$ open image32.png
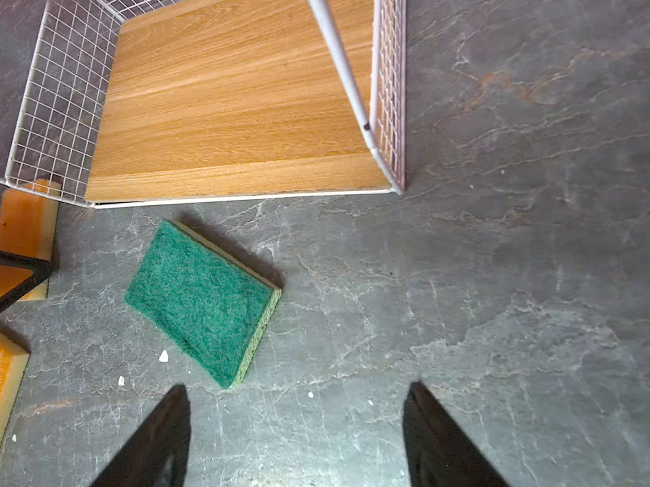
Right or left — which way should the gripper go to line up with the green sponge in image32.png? left
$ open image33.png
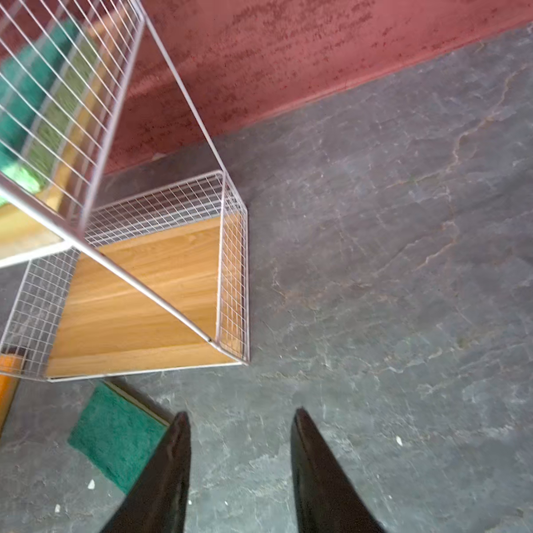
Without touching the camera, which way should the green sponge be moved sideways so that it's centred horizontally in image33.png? right
